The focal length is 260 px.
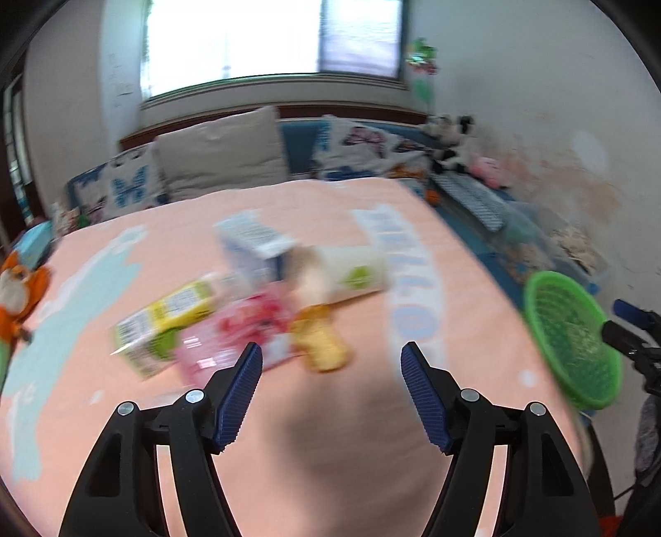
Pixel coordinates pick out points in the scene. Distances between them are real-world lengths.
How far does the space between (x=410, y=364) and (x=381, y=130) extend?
1.264m

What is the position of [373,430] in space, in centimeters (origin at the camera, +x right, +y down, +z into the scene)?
(3.6, 13.3, 17.8)

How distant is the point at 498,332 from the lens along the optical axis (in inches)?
9.99

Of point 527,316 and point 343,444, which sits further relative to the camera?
point 527,316

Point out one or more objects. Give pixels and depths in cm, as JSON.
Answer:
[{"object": "blue-and-white box", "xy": [256, 248], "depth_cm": 25.4}, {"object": "yellow-green carton", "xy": [161, 327], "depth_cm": 18.4}]

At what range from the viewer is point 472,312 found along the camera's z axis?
0.916 ft

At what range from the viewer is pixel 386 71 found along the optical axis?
1.584 metres

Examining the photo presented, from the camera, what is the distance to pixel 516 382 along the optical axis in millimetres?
202

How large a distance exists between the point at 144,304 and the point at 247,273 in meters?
0.163

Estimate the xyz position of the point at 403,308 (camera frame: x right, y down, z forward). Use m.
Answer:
(0.086, 0.046, 0.286)

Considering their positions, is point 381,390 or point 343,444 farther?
point 381,390

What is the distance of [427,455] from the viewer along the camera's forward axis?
157mm

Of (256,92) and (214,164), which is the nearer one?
(214,164)

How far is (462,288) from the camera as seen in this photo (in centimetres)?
31.2

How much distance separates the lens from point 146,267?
32.2cm

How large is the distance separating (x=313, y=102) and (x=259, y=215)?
4.762 feet

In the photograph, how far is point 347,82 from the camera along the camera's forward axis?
155.1 cm

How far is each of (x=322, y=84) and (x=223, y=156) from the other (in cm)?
111.5
